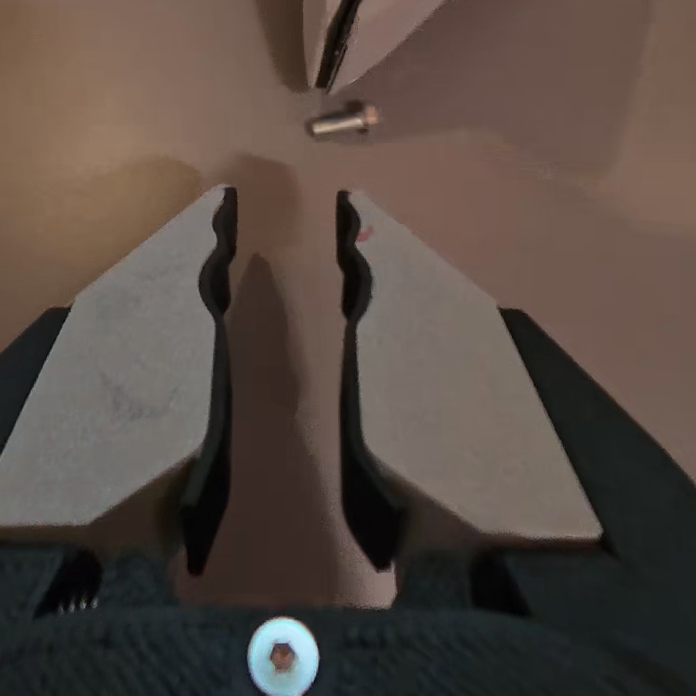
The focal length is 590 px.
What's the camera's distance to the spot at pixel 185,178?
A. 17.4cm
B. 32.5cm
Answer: A
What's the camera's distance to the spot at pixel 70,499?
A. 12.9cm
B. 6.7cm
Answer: B
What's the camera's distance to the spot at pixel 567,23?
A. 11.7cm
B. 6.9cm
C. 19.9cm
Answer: C
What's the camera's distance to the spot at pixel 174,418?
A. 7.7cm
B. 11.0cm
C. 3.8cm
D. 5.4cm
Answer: A
